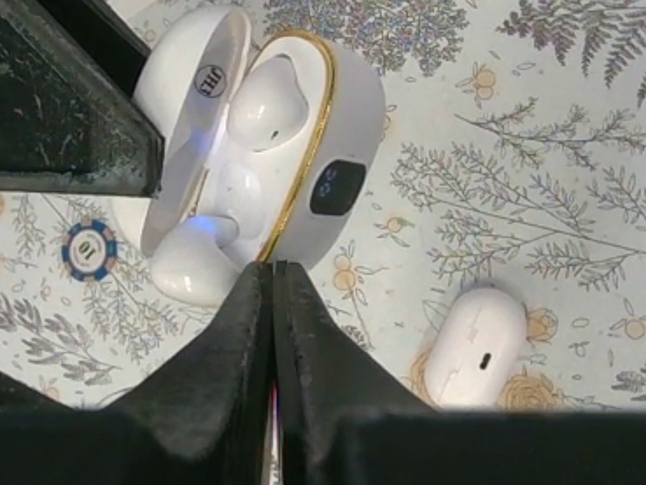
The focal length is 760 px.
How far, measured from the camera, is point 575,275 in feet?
1.308

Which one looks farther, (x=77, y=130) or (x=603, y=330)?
(x=603, y=330)

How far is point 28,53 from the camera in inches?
5.34

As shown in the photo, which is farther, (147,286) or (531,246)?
(147,286)

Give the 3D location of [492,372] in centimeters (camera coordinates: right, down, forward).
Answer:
(8.4, 6.4, 38.8)

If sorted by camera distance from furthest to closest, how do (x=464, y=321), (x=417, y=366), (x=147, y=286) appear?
(x=147, y=286) > (x=417, y=366) > (x=464, y=321)

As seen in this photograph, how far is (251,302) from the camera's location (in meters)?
0.119

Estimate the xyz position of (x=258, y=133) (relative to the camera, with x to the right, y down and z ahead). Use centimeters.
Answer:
(-1.3, -2.2, 15.2)

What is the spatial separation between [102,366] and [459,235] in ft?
0.774

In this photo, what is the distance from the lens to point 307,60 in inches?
5.90

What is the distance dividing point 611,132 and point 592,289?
81mm

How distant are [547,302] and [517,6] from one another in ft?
0.521

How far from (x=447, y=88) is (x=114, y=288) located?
237mm

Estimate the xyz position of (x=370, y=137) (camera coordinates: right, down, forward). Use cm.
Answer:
(1.0, -2.3, 16.1)

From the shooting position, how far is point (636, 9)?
391 mm

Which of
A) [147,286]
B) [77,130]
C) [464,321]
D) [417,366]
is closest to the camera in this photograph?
[77,130]

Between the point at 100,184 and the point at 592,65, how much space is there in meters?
0.327

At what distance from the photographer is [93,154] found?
0.138m

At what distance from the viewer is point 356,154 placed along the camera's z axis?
160 millimetres

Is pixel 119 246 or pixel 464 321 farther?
pixel 119 246

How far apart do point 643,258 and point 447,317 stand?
0.102 m

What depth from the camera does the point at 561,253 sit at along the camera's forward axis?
40.1 centimetres

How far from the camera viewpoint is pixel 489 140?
1.351ft
